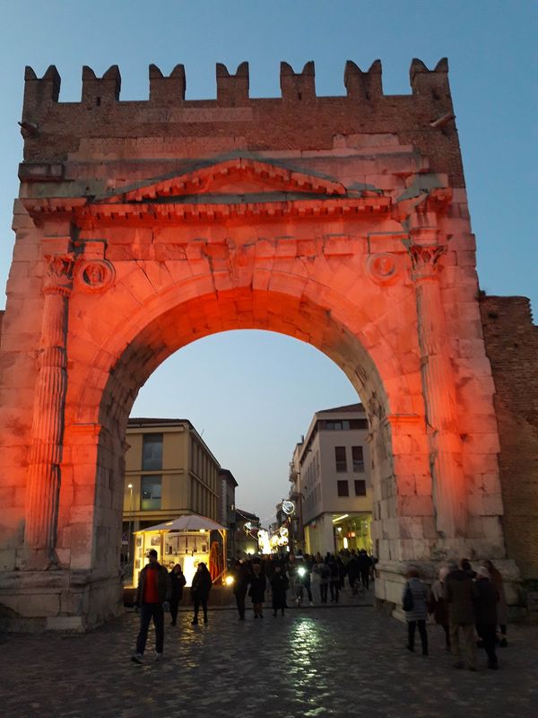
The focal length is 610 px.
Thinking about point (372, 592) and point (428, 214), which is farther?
point (372, 592)

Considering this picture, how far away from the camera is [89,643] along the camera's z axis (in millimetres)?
10227

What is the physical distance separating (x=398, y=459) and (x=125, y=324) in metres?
6.58

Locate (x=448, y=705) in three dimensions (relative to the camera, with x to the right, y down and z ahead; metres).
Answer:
(1.71, 3.30, 5.84)

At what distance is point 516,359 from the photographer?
1341cm

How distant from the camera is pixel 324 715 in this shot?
5.57 metres

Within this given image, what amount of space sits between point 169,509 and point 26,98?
94.3 feet

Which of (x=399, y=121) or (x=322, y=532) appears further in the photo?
(x=322, y=532)

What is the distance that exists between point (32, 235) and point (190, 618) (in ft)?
31.4

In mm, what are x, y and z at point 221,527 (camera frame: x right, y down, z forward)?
(-1626, 5697, 20797)

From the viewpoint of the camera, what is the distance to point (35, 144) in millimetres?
15156

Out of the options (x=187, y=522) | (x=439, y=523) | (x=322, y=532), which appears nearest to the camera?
(x=439, y=523)

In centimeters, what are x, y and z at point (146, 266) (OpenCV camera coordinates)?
(-280, -212, 1402)

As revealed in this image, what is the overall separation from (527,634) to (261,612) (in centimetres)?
590

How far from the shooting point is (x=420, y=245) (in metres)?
13.6

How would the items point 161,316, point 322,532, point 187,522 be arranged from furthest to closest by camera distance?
point 322,532
point 187,522
point 161,316

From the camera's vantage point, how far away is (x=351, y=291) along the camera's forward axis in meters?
13.8

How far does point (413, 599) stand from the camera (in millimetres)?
8422

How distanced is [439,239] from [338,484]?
32942mm

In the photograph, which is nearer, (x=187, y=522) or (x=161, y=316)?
(x=161, y=316)

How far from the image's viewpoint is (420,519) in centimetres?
1208

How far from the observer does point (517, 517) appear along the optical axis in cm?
1245

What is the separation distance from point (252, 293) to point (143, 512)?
92.8 ft
